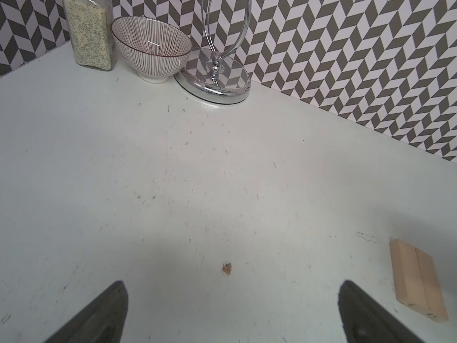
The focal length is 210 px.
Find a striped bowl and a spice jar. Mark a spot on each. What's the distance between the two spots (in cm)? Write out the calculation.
Striped bowl: at (153, 45), depth ≈ 37.3 cm
Spice jar: at (87, 0), depth ≈ 26.9 cm
Gap across the image ≈ 4.7 cm
Depth gap = 37.3 - 26.9 = 10.4 cm
Straight-line distance = √(gap across the image² + depth gap²) = √(4.7² + 10.4²) = 11.4 cm
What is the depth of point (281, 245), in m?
0.243
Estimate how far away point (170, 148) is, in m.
0.282
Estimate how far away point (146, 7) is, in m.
0.432
